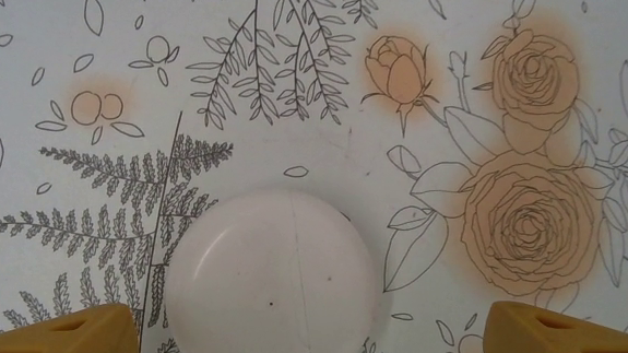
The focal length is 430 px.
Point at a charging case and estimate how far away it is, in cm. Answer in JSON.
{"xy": [275, 289], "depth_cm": 10.9}
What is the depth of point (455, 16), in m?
0.121
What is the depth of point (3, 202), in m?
0.111
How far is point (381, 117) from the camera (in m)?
0.119
